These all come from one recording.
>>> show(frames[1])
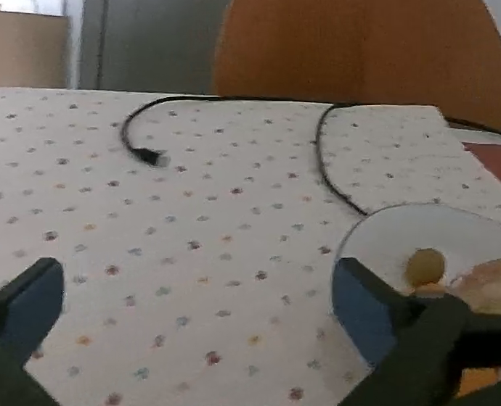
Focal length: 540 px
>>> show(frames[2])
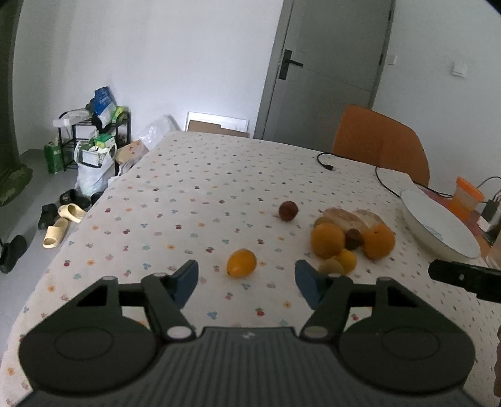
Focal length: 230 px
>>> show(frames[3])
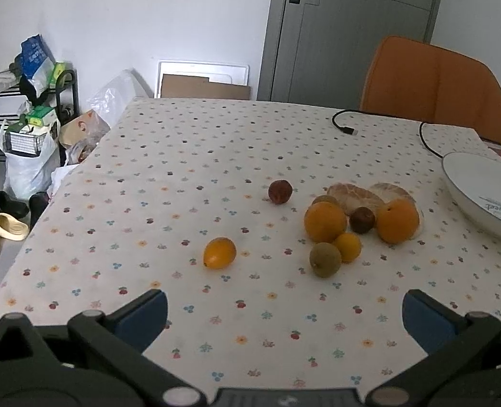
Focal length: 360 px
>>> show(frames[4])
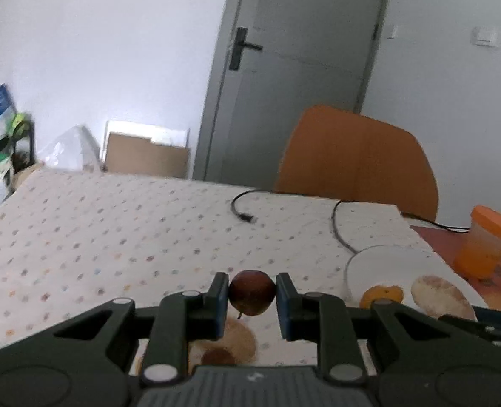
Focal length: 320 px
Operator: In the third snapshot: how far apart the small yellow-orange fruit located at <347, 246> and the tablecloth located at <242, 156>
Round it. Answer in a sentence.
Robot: A straight line from the small yellow-orange fruit located at <347, 246> to the tablecloth located at <242, 156> would be 20 centimeters long.
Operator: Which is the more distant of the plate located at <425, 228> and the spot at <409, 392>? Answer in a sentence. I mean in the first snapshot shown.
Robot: Depth comparison of the plate located at <425, 228> and the spot at <409, 392>: the farther is the plate located at <425, 228>.
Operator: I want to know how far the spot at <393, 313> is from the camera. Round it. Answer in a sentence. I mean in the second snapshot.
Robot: The spot at <393, 313> has a depth from the camera of 6 centimeters.
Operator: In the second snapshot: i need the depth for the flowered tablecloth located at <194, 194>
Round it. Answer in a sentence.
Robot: The camera is separated from the flowered tablecloth located at <194, 194> by 29 centimeters.
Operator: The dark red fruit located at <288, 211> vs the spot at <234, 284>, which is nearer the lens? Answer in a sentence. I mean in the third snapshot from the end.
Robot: Out of the dark red fruit located at <288, 211> and the spot at <234, 284>, closest to the camera is the spot at <234, 284>.
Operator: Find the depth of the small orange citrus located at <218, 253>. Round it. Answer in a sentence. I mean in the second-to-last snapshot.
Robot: The small orange citrus located at <218, 253> has a depth from the camera of 27 centimeters.
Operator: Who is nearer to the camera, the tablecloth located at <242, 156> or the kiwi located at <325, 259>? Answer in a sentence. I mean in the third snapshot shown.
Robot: Of the tablecloth located at <242, 156> and the kiwi located at <325, 259>, nearest the camera position is the kiwi.
